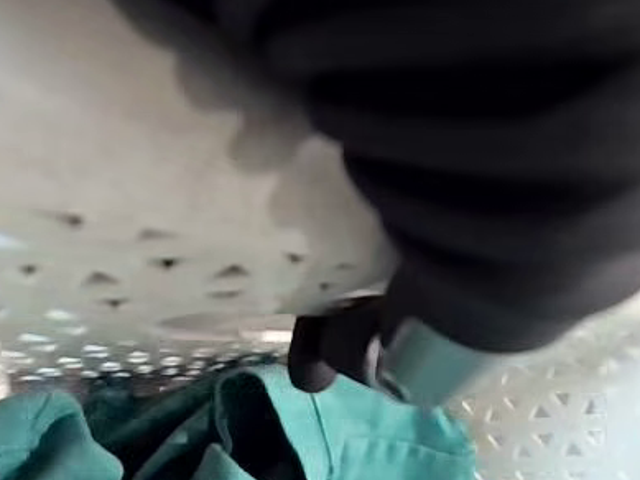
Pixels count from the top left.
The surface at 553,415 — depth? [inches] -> about 8.6 inches
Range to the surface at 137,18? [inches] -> about 1.4 inches
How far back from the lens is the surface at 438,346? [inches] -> about 3.0 inches
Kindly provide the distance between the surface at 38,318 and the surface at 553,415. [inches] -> about 8.3 inches
